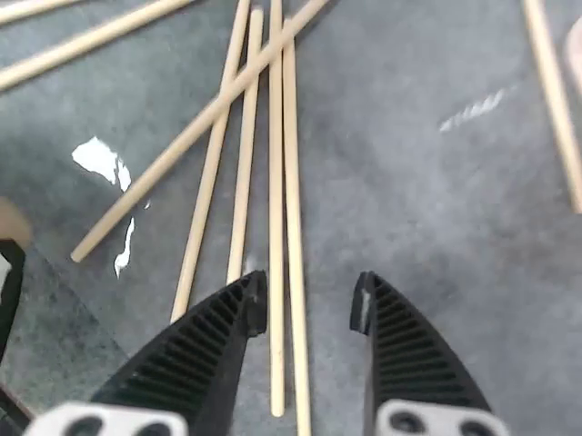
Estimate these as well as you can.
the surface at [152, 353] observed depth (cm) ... 9
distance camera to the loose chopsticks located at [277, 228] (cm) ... 18
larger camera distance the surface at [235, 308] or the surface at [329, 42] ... surface at [329, 42]
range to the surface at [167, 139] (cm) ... 18
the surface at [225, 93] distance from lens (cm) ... 18
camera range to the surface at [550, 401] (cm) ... 19
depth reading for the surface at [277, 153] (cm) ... 18
